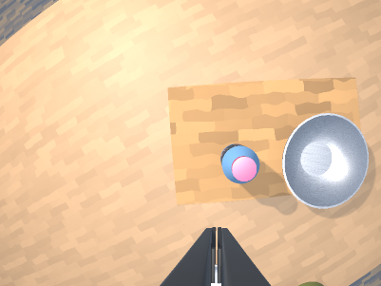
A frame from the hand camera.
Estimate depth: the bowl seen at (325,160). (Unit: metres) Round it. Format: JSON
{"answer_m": 0.45}
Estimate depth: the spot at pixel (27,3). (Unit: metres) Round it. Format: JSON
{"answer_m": 1.42}
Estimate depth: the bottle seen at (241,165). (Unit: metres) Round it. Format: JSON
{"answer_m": 0.33}
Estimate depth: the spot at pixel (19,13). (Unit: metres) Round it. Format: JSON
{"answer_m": 1.42}
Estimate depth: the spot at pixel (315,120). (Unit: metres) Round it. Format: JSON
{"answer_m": 0.41}
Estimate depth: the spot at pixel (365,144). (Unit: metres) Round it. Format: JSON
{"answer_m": 0.39}
